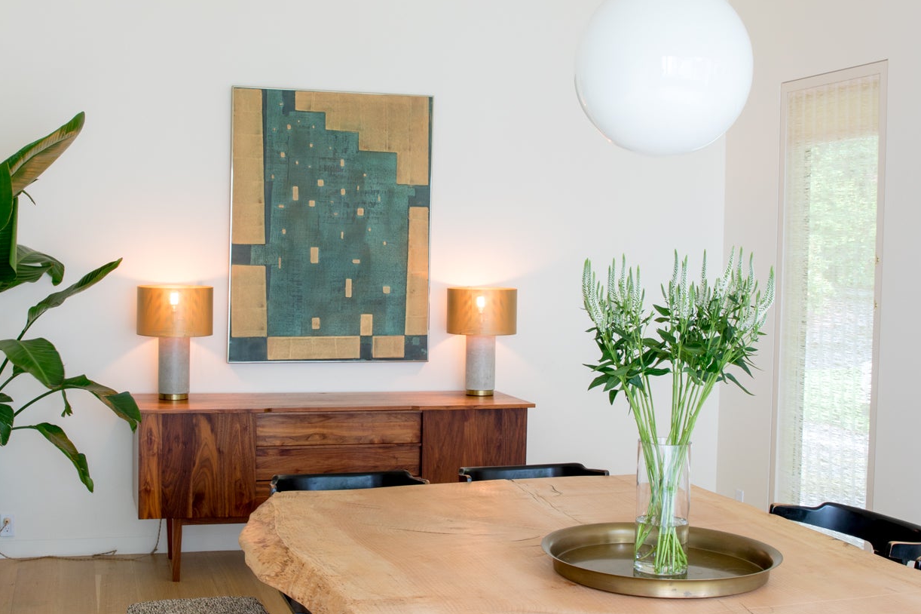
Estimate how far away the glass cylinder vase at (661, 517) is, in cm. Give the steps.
Opposite edges: (665, 440), (660, 577)
True span: about 29.4 cm
Apparent span = sqrt((665 - 660)^2 + (577 - 440)^2) = 137 px
Focal length: about 1130 px
Depth = focal length * true span / apparent span = 1130 * 29.4 / 137 = 242.5 cm
